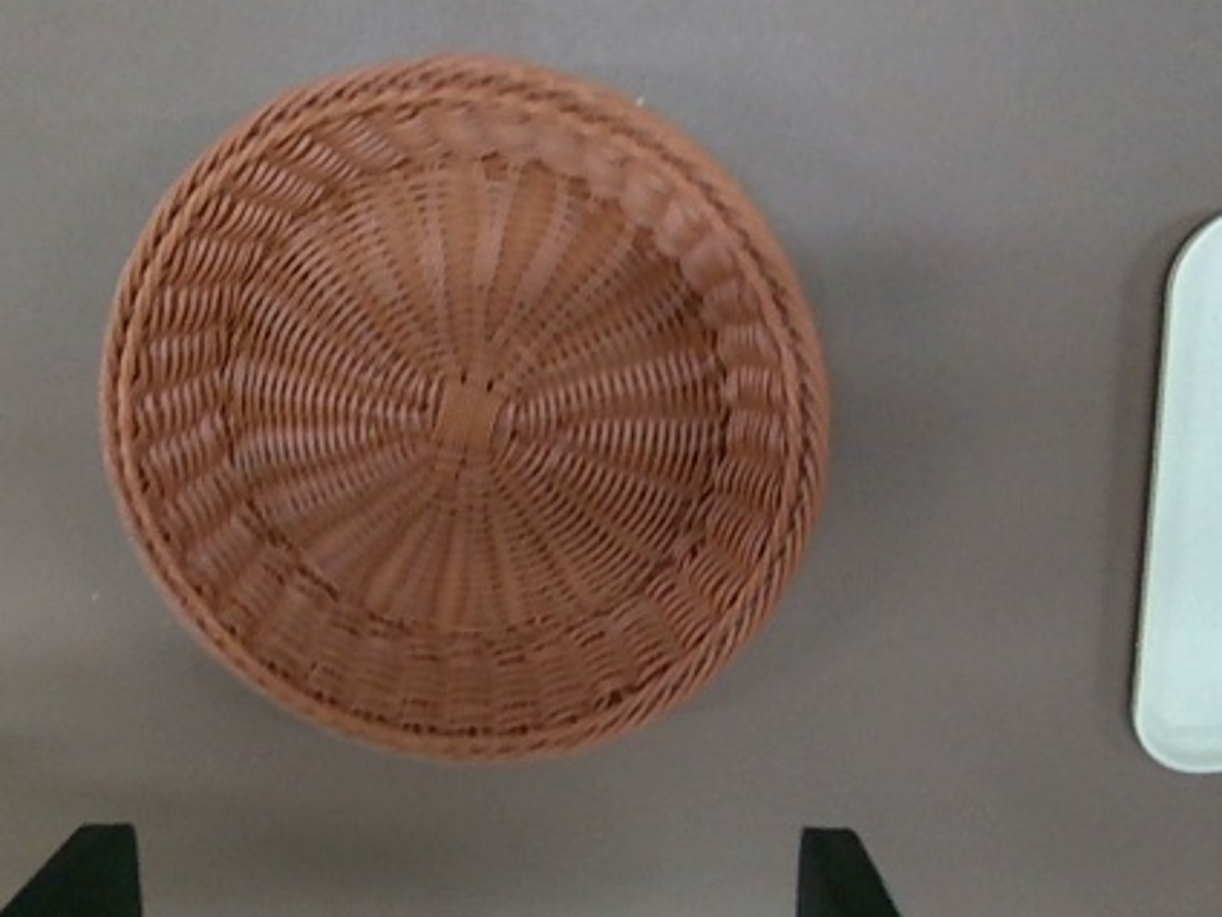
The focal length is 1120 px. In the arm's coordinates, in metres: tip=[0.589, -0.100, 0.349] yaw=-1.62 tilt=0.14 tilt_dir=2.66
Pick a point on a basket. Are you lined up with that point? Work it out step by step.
Basket: pixel (459, 399)
Spot straight below the gripper: (573, 382)
Gap right in the image ≈ -0.049 m
Gap up in the image ≈ -0.007 m
Image right, in the arm's axes = (cos(yaw), sin(yaw)) = (cos(-1.62), sin(-1.62)) = (-0.049, -0.999)
Image up, in the arm's axes = (-sin(yaw), cos(yaw)) = (0.999, -0.049)
Move = gap right × image right + gap up × image up = -0.049 × (-0.049, -0.999) + (-0.007) × (0.999, -0.049) = (-0.005, 0.049) m
Goal = tip + move = (0.589, -0.100) + (-0.005, 0.049) = (0.584, -0.051) m
Distance to move = √((-0.005)² + 0.049²) = 0.049 m
Lined up (within 0.02 m)? 0.049 ≥ 0.02, so no
